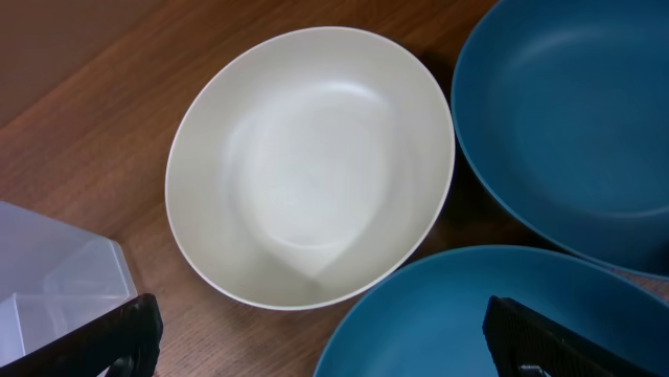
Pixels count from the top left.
- Is the white bowl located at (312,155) left or right of the robot hand? Return JSON.
- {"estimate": "left"}
- With a tolerance of 2 in, is the gripper pointed at the blue plate located at (410,333)? Return JSON.
- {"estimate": false}
- If the end effector travels 1.3 in straight along where it's pointed, does it stop short of the blue plate located at (410,333)? Return JSON.
- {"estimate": true}
- distance camera the white bowl
Answer in inches. Return JSON.
- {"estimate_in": 10.9}
